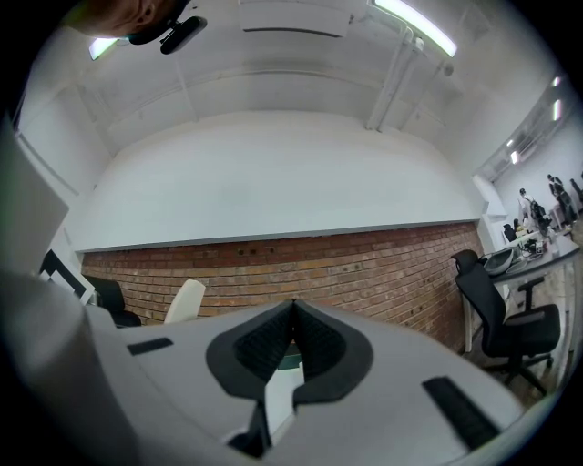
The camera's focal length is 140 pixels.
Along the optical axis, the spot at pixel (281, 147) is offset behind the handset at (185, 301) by 38.0 inches.
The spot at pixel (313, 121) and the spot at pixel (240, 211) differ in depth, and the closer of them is the spot at pixel (240, 211).
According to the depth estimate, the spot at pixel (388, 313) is 28.7 inches from the camera.
